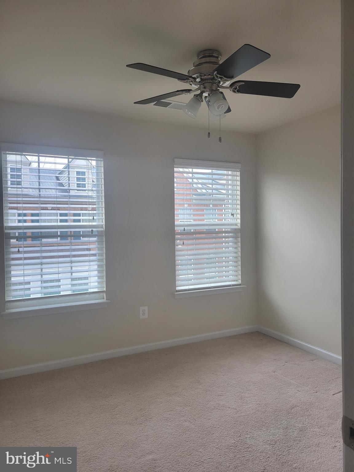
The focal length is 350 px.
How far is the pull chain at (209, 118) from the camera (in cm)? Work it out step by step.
Endpoints: (209, 105), (209, 138)
Real size ≈ 21.0 cm
Size in the image = 138 − 105 = 33 px
Depth = focal length × real size ÷ size in the image = 350 × 21.0 ÷ 33 = 222.7 cm
